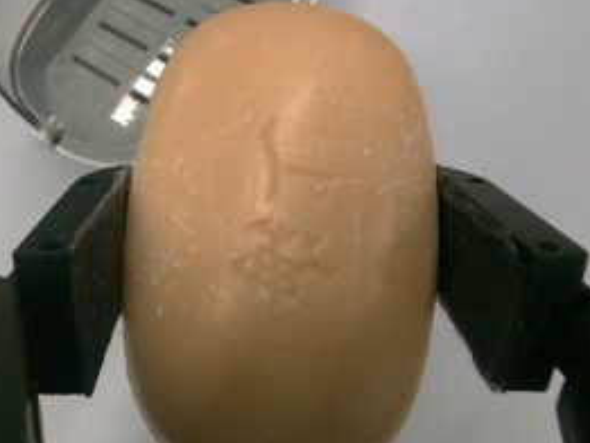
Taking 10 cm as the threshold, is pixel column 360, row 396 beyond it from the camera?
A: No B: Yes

A

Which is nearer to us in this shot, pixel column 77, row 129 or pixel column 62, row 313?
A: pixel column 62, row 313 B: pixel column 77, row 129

A

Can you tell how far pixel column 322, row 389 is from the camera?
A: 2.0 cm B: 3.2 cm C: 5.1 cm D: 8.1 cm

D

